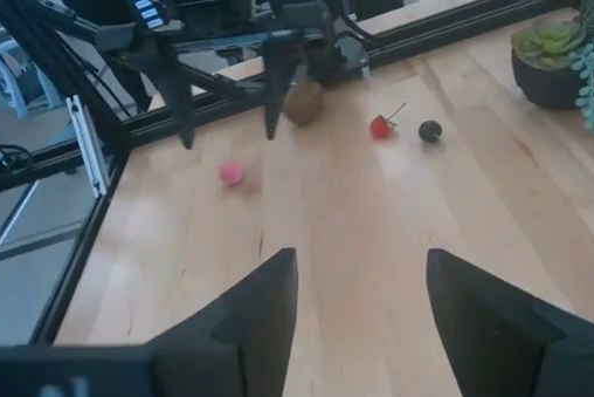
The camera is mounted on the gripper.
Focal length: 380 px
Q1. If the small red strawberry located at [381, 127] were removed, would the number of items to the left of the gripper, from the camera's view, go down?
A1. no

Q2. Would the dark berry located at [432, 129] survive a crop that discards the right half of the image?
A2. no

